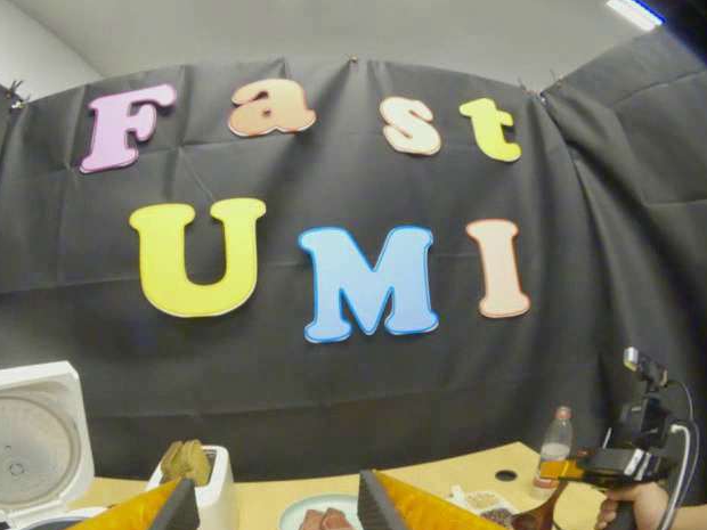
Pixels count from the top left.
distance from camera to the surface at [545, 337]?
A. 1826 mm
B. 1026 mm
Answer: B. 1026 mm
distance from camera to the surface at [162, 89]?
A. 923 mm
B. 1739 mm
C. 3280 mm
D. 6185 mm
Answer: A. 923 mm
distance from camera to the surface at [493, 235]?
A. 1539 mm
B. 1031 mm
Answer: B. 1031 mm
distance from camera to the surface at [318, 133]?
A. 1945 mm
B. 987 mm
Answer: B. 987 mm
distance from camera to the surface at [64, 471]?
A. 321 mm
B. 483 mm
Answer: A. 321 mm
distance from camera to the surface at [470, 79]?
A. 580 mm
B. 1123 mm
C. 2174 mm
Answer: B. 1123 mm
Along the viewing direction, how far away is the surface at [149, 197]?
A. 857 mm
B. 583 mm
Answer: A. 857 mm
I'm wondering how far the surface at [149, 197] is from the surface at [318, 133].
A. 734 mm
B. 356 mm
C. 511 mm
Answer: C. 511 mm
